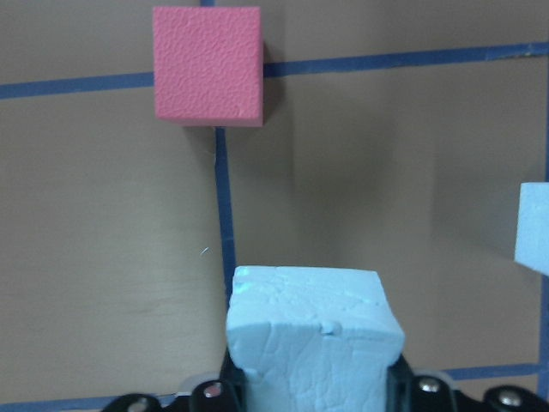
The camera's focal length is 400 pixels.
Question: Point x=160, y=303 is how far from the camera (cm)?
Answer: 31.7

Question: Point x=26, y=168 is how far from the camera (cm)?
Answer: 29.9

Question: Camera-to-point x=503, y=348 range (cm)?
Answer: 32.8

